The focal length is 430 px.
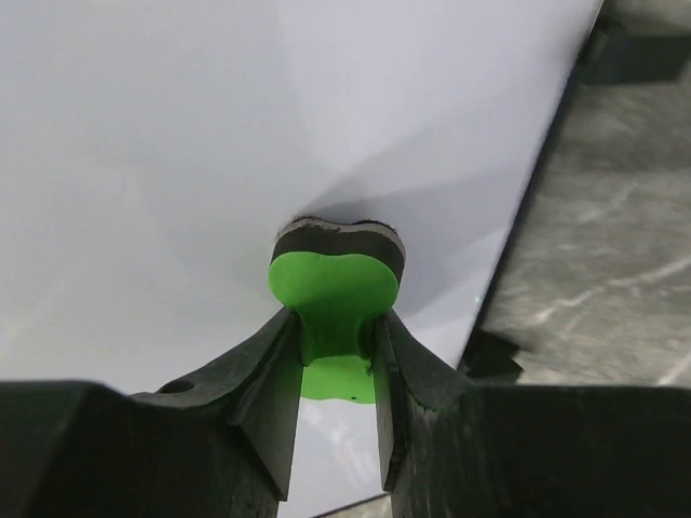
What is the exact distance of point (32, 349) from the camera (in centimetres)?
15.8

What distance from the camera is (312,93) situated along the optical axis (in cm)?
10.8

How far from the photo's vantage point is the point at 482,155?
124mm

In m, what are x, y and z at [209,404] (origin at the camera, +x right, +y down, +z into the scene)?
(-0.021, 0.022, 0.062)

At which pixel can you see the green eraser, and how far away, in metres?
[336, 283], 0.118 metres

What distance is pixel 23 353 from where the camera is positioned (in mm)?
159

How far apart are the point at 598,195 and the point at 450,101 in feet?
0.277

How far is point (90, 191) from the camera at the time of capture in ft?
0.397

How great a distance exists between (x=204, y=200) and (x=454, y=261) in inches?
3.34

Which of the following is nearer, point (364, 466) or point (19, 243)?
point (19, 243)

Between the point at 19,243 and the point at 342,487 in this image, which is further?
the point at 342,487

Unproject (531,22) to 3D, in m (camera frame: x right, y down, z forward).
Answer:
(0.046, -0.061, 0.108)

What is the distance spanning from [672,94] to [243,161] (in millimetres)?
136

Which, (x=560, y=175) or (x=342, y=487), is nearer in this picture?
(x=560, y=175)

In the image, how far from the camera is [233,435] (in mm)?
63

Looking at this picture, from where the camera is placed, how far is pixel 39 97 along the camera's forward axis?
0.105 m

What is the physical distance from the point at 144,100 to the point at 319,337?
0.081 metres

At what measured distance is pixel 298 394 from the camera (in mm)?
127
